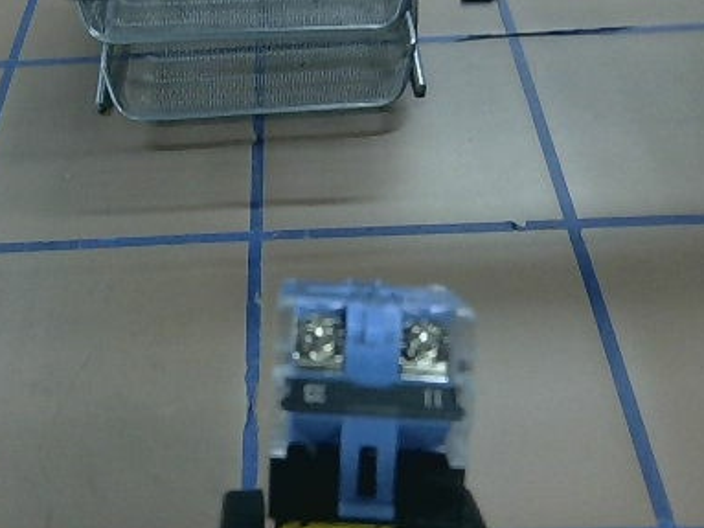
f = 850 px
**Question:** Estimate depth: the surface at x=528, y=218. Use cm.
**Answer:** ~66.2 centimetres

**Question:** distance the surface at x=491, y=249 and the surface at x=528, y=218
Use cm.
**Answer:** ~4.4 centimetres

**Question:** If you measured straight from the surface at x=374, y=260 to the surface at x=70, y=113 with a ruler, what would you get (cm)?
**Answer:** ~31.8 centimetres

